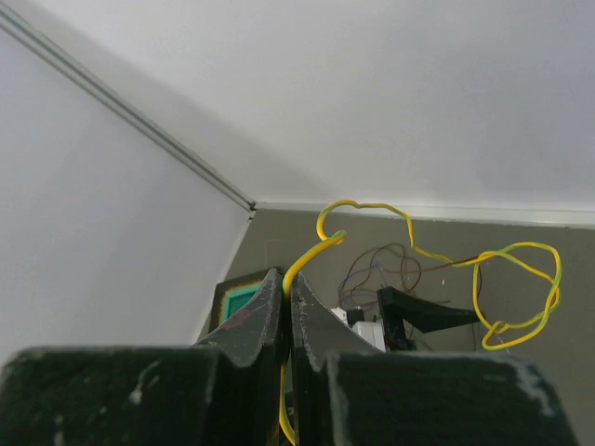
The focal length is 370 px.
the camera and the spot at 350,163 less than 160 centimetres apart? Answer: Yes.
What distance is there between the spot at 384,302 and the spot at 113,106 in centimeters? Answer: 71.8 centimetres.
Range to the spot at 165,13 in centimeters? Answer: 52.3 centimetres.
